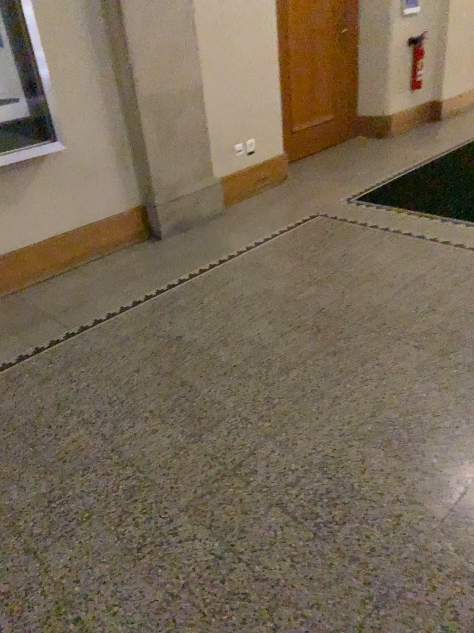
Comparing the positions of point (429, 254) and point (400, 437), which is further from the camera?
point (429, 254)

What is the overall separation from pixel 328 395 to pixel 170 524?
77cm

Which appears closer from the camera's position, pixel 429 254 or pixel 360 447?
pixel 360 447

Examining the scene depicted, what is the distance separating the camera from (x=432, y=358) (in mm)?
2129

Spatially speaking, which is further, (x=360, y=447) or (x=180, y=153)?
(x=180, y=153)

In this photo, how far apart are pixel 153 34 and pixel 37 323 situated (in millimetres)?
1837

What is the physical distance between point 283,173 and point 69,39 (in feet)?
7.00

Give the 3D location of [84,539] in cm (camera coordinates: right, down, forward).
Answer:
(-45, 68, 155)

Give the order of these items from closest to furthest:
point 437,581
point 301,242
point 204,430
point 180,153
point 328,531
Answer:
point 437,581 → point 328,531 → point 204,430 → point 301,242 → point 180,153

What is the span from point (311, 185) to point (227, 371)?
2.46 meters

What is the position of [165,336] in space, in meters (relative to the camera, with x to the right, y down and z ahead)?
(-0.34, 0.13, 2.49)

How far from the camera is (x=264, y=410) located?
197cm

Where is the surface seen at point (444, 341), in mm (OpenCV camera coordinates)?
(885, 134, 2217)

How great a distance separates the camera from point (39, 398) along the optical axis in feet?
7.07

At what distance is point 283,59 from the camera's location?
4324mm

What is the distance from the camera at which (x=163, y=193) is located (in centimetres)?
350

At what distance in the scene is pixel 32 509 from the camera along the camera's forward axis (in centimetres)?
167

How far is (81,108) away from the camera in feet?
10.0

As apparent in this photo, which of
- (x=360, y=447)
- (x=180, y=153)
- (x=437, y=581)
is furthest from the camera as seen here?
(x=180, y=153)

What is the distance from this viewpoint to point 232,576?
55.4 inches

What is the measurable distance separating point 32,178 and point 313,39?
3087 millimetres

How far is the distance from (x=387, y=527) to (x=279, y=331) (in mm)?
1092

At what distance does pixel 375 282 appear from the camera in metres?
2.75
